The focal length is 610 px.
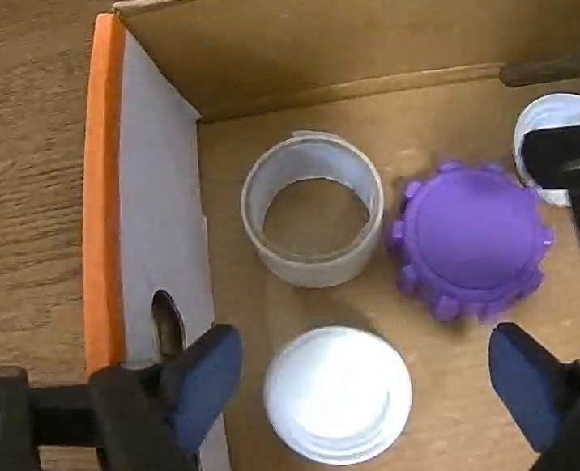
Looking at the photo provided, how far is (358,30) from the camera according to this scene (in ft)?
0.633

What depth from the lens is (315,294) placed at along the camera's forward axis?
0.660 ft

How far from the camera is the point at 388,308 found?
19.7 cm

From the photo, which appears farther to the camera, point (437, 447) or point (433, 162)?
point (433, 162)

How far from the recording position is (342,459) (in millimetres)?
169

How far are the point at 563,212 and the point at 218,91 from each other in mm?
132

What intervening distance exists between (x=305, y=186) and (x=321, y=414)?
0.081 meters

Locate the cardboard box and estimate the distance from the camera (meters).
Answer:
(337, 52), 0.202 meters

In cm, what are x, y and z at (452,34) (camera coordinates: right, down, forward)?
(5.7, -7.1, 20.0)

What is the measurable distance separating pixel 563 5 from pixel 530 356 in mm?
139

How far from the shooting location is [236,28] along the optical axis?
0.603ft

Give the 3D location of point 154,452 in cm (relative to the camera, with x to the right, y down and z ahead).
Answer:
(-1.9, 3.0, 7.8)

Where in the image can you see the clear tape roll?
(312, 223)

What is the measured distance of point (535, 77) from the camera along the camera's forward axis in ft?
0.711

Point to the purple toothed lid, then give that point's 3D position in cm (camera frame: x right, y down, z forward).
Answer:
(466, 250), at (5.5, 0.5, 18.2)

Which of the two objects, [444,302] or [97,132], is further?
[444,302]

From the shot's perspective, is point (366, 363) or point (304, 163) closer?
point (366, 363)

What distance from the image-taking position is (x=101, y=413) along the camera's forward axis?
0.291 ft

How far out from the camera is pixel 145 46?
18.2 centimetres

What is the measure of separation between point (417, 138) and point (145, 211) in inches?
4.13
